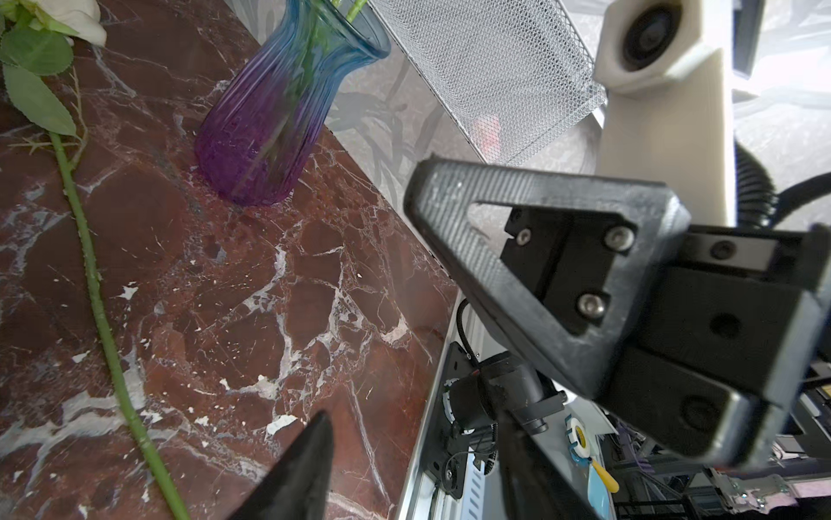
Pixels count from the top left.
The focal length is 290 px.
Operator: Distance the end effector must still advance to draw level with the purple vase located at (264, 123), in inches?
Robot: 9.8 in in the pointing direction.
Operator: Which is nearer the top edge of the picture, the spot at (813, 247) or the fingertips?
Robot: The spot at (813, 247) is nearer the top of the picture than the fingertips.
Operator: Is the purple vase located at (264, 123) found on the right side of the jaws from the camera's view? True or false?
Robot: False
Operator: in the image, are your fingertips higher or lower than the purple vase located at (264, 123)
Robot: In the image, the fingertips appear lower than the purple vase located at (264, 123).
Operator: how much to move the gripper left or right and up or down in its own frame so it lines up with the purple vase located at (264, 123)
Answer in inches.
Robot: Go 5.6 in left and 2.8 in up.
